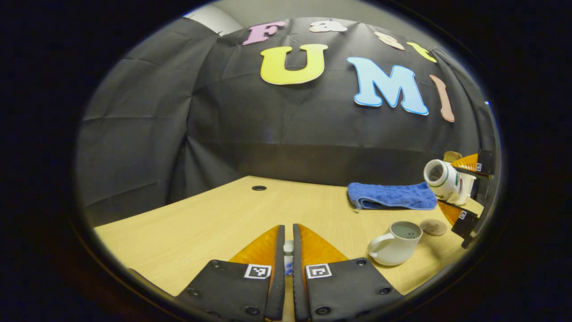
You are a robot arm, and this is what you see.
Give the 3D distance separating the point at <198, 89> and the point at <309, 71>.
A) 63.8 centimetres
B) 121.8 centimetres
A)
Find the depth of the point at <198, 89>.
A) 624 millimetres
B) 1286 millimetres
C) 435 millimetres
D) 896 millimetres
A)
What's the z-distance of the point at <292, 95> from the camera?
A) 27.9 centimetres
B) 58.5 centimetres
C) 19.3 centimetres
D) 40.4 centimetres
B)
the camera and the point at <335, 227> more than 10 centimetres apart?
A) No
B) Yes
B)
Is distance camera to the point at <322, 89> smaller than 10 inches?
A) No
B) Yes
A)
